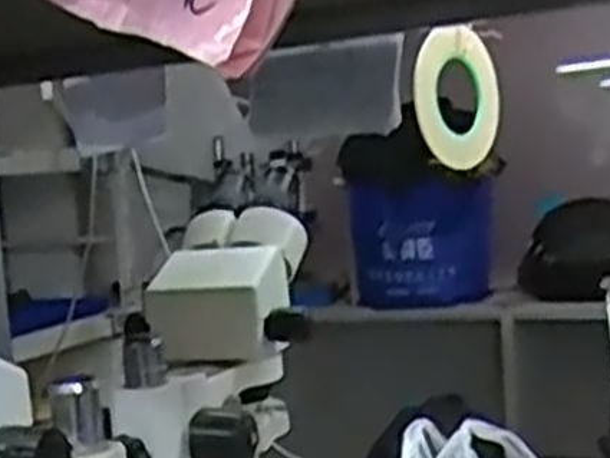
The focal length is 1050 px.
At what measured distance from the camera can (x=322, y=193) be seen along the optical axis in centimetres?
250.2

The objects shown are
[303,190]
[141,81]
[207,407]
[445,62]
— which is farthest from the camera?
[303,190]

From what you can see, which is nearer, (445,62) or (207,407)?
(207,407)

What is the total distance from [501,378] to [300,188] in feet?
2.046

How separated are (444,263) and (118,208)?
2.472ft

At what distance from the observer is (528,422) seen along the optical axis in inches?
88.86

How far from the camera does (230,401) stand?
35.22 inches

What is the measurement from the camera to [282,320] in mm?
953

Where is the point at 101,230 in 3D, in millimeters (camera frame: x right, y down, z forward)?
(-498, 3, 2538)

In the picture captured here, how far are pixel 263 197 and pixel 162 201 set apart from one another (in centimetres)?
164.8

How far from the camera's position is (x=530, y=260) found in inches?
89.75

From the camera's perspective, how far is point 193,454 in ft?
2.709

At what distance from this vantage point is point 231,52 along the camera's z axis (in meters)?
0.443

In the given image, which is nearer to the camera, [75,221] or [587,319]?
[587,319]

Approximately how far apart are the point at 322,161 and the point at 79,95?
5.038 feet

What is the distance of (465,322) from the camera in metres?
2.310

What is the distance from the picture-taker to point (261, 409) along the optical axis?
953mm

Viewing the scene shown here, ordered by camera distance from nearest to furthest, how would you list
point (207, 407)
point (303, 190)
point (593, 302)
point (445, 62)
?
point (207, 407) < point (445, 62) < point (593, 302) < point (303, 190)

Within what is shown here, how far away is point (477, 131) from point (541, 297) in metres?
1.192

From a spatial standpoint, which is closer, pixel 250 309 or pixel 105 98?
pixel 250 309

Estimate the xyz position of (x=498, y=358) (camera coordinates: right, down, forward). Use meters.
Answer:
(0.418, 0.279, 2.287)

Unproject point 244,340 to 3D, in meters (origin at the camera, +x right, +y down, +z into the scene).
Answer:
(-0.053, 0.099, 0.925)

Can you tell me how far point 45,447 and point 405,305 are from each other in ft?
5.987
